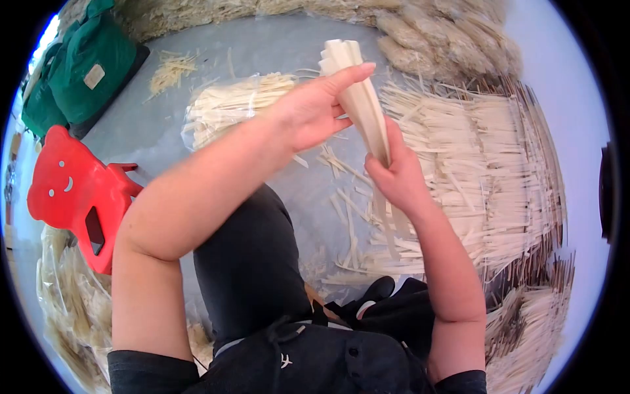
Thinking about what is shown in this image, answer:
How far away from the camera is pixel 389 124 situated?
244mm

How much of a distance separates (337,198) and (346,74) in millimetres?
604

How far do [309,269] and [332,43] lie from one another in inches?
26.68

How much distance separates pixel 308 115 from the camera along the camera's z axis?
7.50 inches

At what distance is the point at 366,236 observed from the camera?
744 millimetres

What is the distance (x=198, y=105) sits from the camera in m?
0.47

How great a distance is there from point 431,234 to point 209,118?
0.58m

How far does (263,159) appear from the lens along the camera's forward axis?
0.19 metres

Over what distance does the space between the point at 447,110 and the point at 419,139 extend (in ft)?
0.96

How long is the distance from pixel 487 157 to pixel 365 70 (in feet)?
3.38

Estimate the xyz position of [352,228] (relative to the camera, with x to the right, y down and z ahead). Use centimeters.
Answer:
(16.6, 13.4, 74.3)

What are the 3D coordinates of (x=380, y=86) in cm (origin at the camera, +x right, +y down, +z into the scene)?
(37.4, -55.8, 89.5)

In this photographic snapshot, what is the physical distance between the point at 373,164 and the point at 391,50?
3.629 feet

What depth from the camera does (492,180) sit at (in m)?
0.71

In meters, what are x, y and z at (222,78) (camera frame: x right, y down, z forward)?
(-0.415, -0.550, 0.790)

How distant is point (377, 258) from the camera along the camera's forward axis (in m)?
0.72

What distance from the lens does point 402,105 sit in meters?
0.89

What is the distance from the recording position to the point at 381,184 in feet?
0.83
